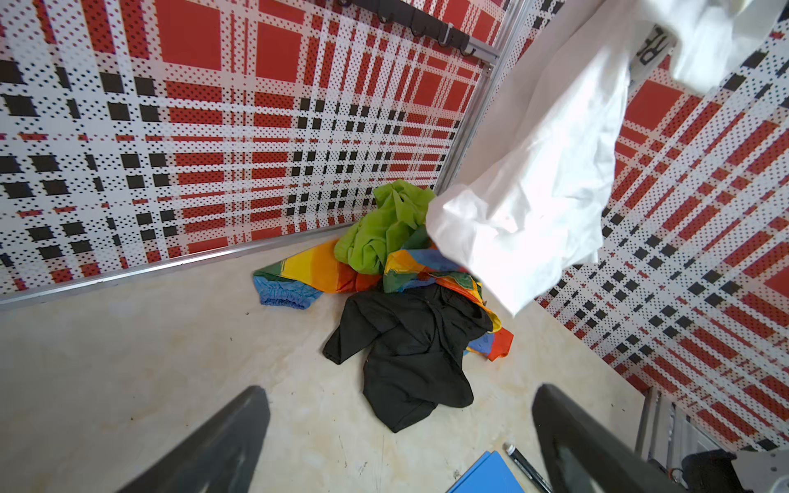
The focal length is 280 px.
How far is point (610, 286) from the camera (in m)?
0.66
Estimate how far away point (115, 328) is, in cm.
39.0
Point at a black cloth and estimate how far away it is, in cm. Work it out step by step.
Location: (420, 324)
Opposite edges: (377, 416), (441, 286)
Size in the image = √((441 - 377)² + (416 - 286)²) = 145 px
True size ≈ 23.8 cm
Depth = focal length · true size / size in the image = 280 · 23.8 / 145 = 46.0 cm
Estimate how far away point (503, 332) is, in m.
0.60
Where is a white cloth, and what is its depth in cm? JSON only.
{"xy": [563, 137], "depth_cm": 20.4}
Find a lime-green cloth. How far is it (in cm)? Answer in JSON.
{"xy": [376, 237], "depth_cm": 52.8}
